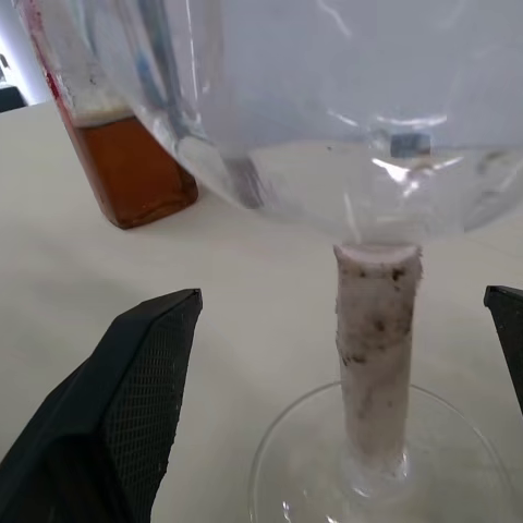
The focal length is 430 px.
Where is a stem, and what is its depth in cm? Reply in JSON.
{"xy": [378, 275], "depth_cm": 7.6}
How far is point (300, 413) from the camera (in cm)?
13.3
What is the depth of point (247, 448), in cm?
12.5
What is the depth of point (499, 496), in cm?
10.5
